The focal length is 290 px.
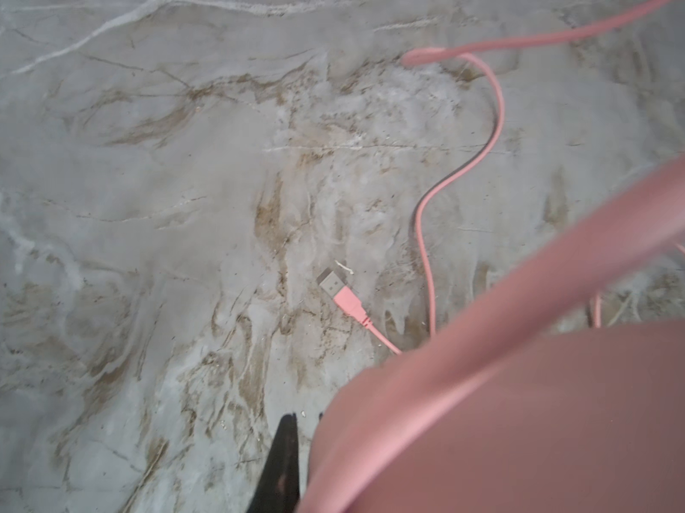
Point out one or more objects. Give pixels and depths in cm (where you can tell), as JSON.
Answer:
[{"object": "wide soft strap", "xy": [529, 422]}, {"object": "pink cable", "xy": [418, 222]}, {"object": "flat silver USB plug", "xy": [341, 291], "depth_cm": 22.9}, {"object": "headband", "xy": [573, 253]}]

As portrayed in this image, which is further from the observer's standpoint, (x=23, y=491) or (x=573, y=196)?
(x=573, y=196)

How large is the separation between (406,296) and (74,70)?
33.9 centimetres

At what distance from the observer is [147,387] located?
19.5 cm

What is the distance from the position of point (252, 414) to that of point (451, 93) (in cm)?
31.8

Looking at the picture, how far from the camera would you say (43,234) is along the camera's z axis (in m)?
0.203

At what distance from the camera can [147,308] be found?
0.206 m

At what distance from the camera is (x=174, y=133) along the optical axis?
23.8 cm

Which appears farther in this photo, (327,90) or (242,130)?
(327,90)

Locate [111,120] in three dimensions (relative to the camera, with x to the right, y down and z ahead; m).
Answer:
(-0.198, -0.108, 0.231)

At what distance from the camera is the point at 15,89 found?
222 mm

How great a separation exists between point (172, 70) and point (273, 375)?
0.263 m

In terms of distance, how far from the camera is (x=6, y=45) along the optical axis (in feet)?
0.750

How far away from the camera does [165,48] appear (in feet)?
0.830

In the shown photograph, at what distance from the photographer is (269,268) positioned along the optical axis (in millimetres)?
229

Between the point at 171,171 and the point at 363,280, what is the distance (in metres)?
0.182

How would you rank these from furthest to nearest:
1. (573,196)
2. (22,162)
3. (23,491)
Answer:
1. (573,196)
2. (22,162)
3. (23,491)

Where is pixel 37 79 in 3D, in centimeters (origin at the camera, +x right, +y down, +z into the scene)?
(-26.1, -14.3, 22.7)
